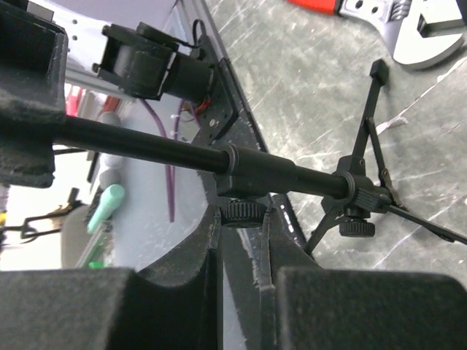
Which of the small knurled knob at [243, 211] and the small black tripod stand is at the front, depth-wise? The small knurled knob.
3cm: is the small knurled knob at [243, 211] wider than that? Nope
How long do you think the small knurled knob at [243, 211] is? Approximately 2cm.
